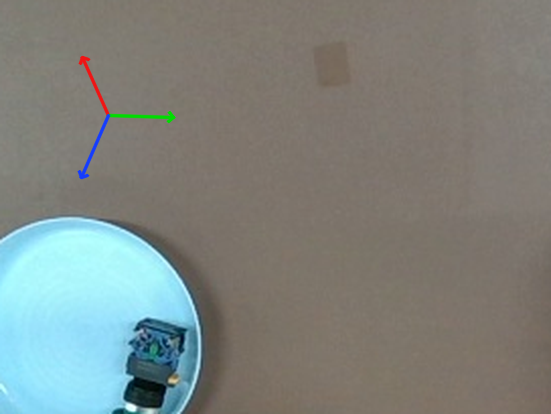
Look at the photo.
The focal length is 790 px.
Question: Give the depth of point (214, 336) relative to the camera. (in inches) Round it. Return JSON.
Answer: {"result_in": 24}

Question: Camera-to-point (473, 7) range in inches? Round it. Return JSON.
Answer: {"result_in": 22}

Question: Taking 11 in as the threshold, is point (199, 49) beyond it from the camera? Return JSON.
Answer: {"result": true}

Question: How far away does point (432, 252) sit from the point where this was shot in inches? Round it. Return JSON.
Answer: {"result_in": 23}

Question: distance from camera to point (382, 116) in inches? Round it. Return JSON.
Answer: {"result_in": 23}

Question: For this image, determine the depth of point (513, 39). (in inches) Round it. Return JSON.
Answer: {"result_in": 22}

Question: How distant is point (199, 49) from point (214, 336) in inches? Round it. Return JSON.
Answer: {"result_in": 8}

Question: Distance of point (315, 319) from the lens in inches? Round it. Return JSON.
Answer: {"result_in": 23}

